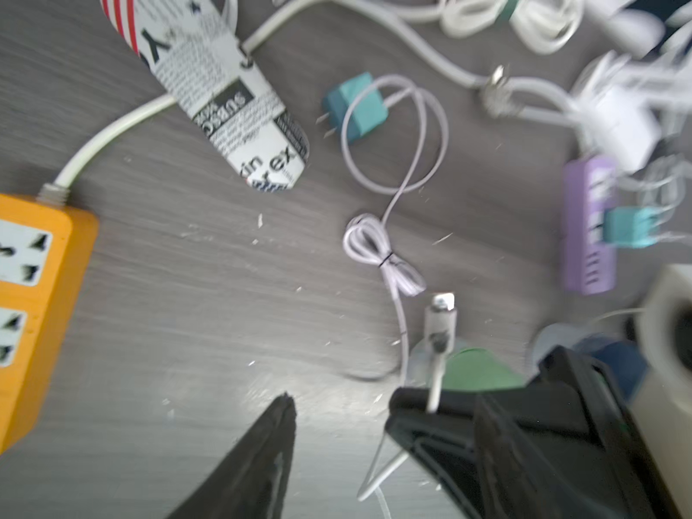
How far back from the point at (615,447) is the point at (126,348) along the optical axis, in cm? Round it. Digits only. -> 15
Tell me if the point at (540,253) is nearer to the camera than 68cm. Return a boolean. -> True
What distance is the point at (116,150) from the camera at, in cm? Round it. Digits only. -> 24
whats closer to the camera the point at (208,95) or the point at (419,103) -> point at (208,95)
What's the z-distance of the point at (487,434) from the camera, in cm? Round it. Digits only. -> 8
